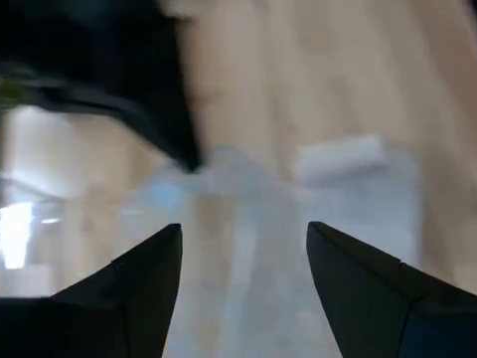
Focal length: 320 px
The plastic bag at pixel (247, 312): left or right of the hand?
right
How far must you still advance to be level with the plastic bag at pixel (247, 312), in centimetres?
19.0
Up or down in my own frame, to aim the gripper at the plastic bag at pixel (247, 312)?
down
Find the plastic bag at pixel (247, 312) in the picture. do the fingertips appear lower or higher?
higher
